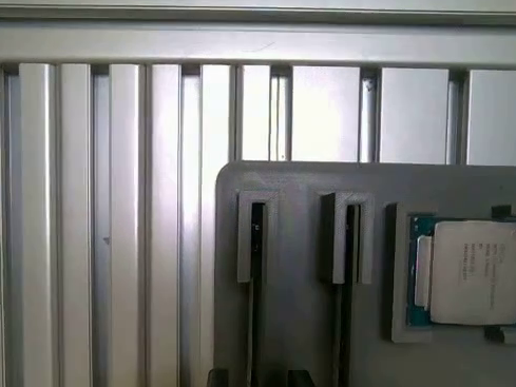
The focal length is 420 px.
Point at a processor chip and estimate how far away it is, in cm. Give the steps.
Pixel: (478, 254)
Edge pixels: (475, 324), (480, 220)
Size in the image = √((480 - 475)² + (324 - 220)²) = 104 px
Actual size ≈ 4.2 cm
Depth = focal length × actual size / size in the image = 420 × 4.2 / 104 = 17.0 cm
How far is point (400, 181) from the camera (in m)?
0.178
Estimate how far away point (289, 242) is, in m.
0.178
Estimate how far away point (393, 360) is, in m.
0.181
